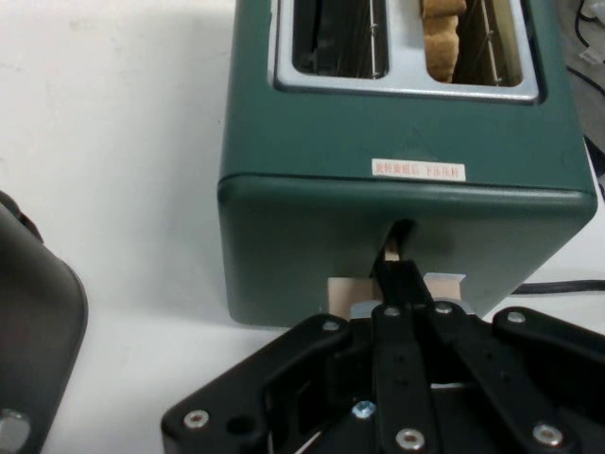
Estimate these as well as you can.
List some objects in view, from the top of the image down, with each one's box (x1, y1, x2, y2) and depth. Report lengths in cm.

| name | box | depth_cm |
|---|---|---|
| green toaster | [217, 0, 596, 326] | 18.7 |
| bread slice | [424, 16, 459, 82] | 21.0 |
| black metal object | [0, 193, 87, 454] | 25.9 |
| black metal object | [162, 262, 605, 454] | 14.1 |
| black power cord | [512, 280, 605, 295] | 34.0 |

